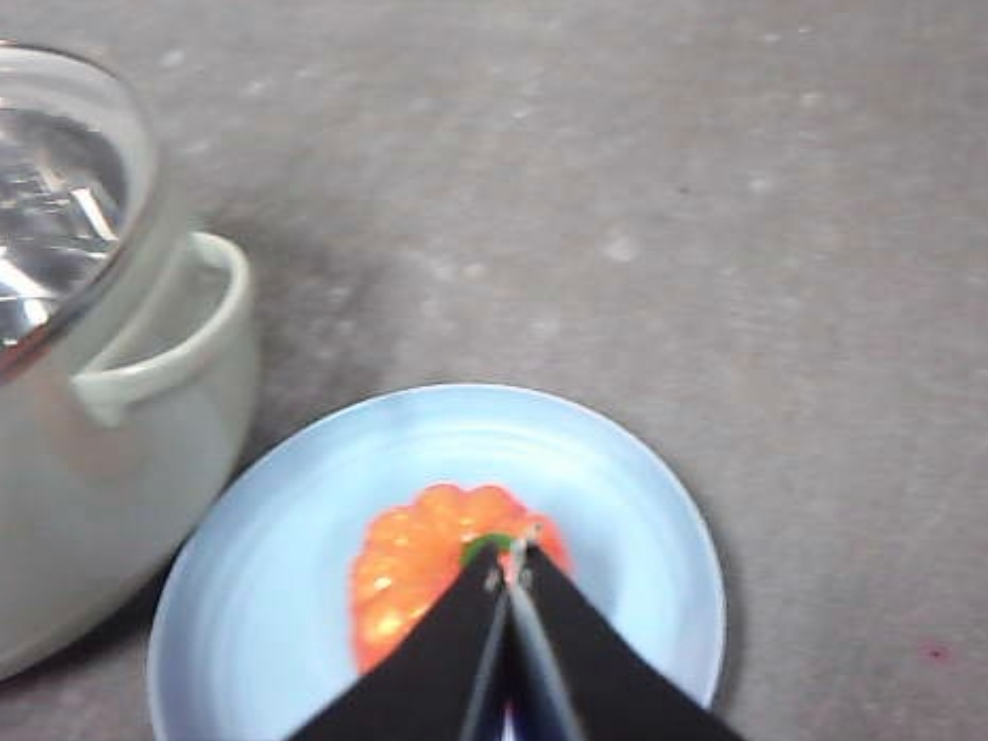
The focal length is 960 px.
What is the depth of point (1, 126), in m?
0.402
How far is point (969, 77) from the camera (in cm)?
55.4
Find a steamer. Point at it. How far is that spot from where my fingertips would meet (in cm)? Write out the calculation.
Where the fingertips would meet: at (509, 568), depth ≈ 13.4 cm
Steamer: at (5, 408), depth ≈ 27.9 cm
Forward = object depth - fingertip depth = 27.9 - 13.4 = 14.5 cm
Right of the fingertips ≈ -14.6 cm
Down from the fingertips ≈ -1.9 cm
Distance = √(forward² + right² + down²) = √(14.5² + (-14.6)² + (-1.9)²) = 20.7 cm
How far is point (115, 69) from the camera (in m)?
0.657
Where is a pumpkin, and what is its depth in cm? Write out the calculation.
Position in the image: (419, 578)
Opposite edges: (349, 604), (533, 510)
Span in pixels = √((533 - 349)² + (604 - 510)²) = 207 px
True span ≈ 6.8 cm
Depth = focal length · true span / span in pixels = 960 · 6.8 / 207 = 31.5 cm
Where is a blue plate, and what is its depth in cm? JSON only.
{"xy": [281, 610], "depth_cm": 36.7}
